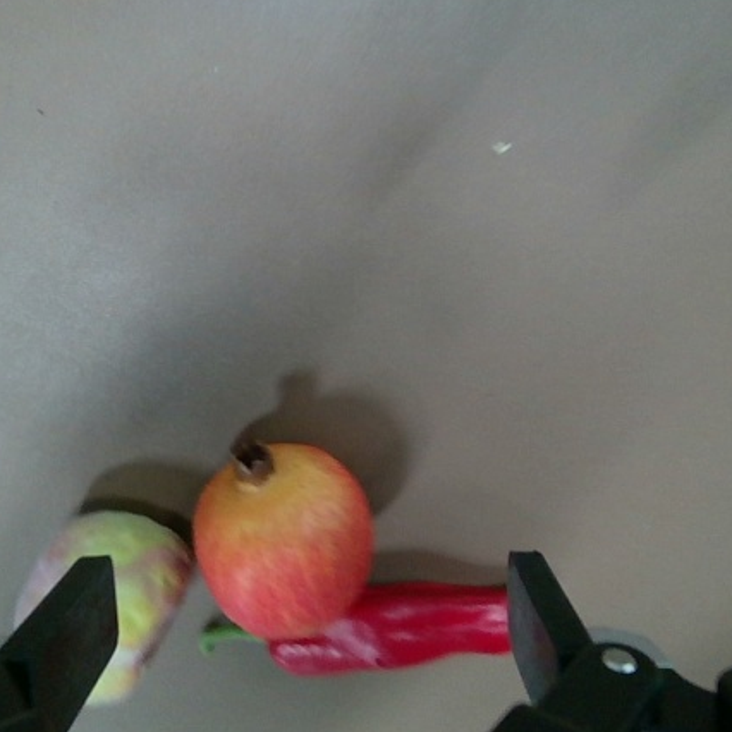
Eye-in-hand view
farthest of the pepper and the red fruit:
pepper
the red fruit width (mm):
72
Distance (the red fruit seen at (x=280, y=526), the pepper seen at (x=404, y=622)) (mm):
93
